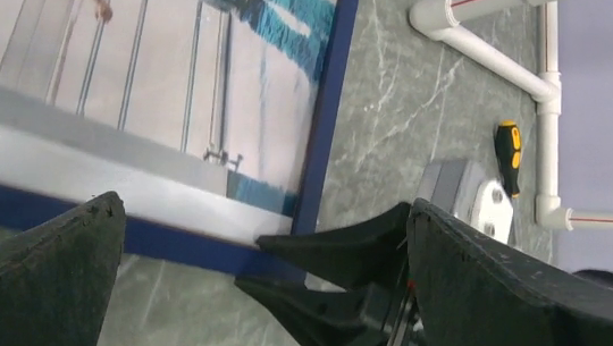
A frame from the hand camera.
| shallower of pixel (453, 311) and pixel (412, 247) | Pixel (453, 311) |
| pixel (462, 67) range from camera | 60.2 cm |
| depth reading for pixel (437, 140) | 55.5 cm |
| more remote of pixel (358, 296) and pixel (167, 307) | Pixel (167, 307) |
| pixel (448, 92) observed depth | 57.7 cm |
